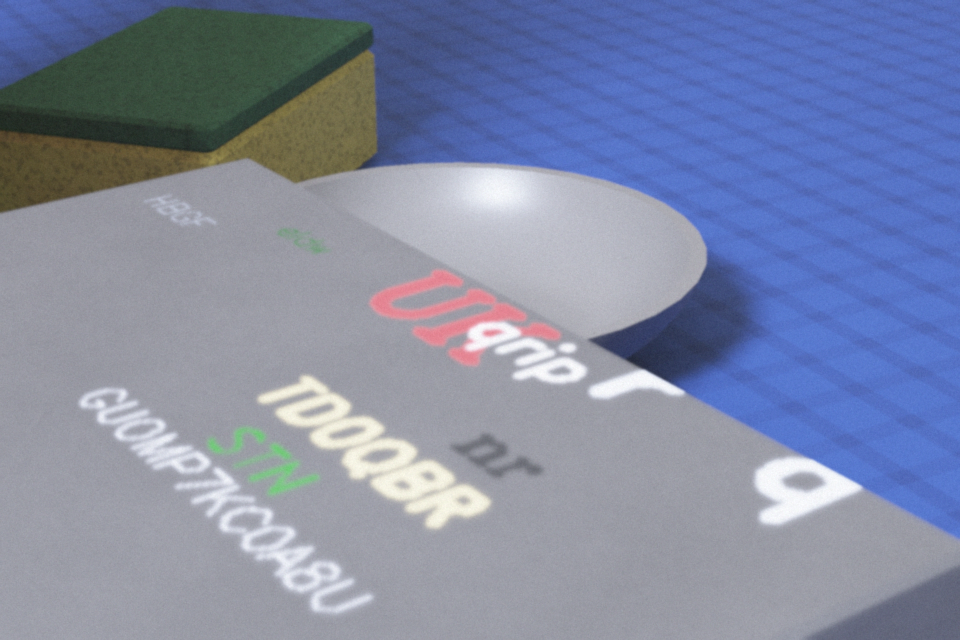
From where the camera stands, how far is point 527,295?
35.3 centimetres

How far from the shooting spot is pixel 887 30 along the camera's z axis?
21.68 inches

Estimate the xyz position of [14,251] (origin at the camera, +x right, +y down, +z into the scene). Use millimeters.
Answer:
(-56, -8, 213)

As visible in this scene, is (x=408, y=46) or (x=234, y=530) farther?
(x=408, y=46)

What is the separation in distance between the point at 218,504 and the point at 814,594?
5.3 cm

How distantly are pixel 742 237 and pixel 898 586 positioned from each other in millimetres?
251

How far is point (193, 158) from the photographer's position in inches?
14.18

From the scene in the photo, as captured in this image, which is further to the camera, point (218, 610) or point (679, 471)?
point (679, 471)

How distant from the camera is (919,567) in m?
0.147

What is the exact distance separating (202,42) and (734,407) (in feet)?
0.553

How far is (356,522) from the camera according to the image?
154mm

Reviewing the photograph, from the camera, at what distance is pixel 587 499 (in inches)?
6.21

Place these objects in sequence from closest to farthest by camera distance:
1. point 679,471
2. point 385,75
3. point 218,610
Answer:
point 218,610, point 679,471, point 385,75

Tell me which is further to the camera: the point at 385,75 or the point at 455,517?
the point at 385,75

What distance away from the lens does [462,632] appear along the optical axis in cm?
13.9

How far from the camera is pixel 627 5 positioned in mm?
583

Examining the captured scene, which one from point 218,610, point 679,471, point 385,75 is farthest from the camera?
point 385,75

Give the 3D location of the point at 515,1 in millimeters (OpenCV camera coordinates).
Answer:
(12, -106, 589)

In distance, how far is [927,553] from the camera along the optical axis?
0.488 ft

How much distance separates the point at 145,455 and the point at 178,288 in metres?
0.040

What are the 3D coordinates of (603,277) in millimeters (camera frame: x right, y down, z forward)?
(24, -8, 350)

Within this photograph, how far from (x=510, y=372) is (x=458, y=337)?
1.0 cm

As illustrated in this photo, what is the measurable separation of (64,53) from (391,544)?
0.414m
